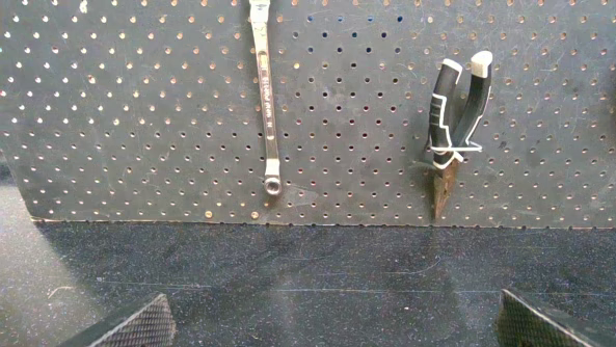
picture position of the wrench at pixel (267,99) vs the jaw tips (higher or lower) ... Higher.
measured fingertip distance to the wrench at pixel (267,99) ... 10 inches.
